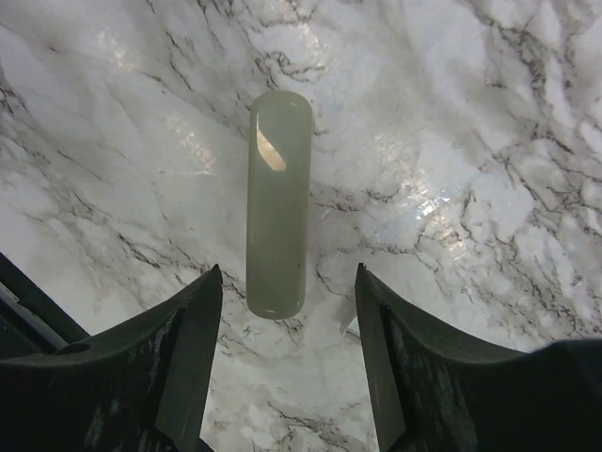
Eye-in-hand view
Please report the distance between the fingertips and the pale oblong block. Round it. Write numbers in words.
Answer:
three centimetres
